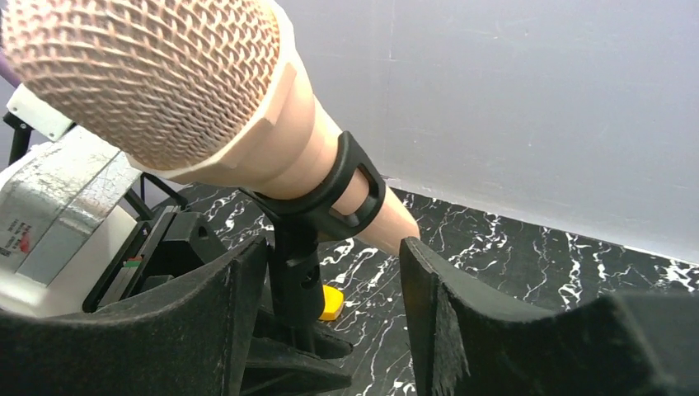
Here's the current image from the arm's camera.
A caption banner slides in from one edge of the photo. From which edge, bottom or top, must it come to cover the beige microphone at 175,74 before the small yellow block at 333,294?
Top.
Is the beige microphone at 175,74 farther from the right or left edge of the photo?
Right.
